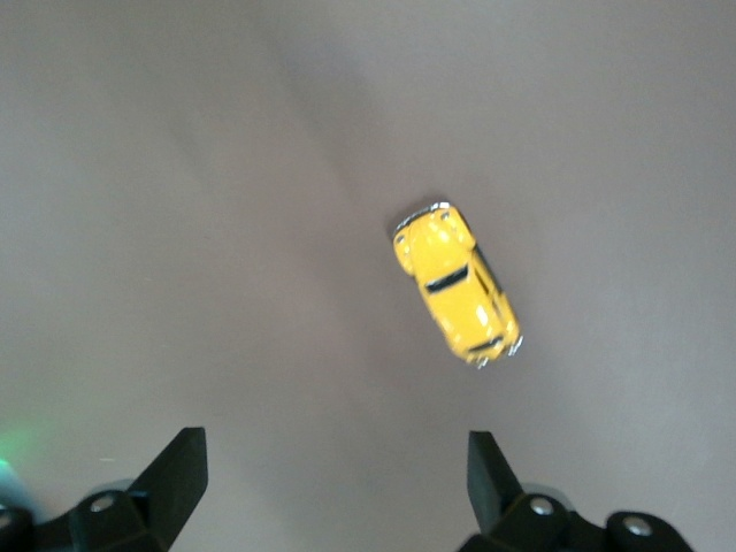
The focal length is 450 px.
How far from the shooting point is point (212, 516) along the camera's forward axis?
41.2cm

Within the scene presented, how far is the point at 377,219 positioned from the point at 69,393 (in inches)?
12.61

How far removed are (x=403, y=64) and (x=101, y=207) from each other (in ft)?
0.776

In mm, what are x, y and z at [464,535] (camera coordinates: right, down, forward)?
(78, 217, 372)

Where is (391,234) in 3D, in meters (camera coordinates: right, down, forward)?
(0.014, -0.029, 0.297)

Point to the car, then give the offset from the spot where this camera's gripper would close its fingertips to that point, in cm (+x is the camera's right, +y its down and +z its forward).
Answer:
(459, 300), offset (6.4, -4.6, 10.4)

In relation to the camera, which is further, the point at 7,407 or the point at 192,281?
the point at 7,407

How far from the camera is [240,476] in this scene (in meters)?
0.389

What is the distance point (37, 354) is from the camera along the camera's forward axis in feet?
1.251

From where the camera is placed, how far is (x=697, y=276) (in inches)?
10.79

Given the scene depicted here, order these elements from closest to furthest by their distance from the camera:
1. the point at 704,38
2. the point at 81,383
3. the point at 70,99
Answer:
the point at 704,38 < the point at 70,99 < the point at 81,383

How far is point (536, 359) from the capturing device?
31.0 cm

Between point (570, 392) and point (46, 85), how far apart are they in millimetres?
419

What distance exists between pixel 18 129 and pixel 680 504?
1.817 feet

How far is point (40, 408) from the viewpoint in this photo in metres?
0.402

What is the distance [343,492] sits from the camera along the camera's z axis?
377mm

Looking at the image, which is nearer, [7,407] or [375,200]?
[375,200]

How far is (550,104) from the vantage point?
0.838ft
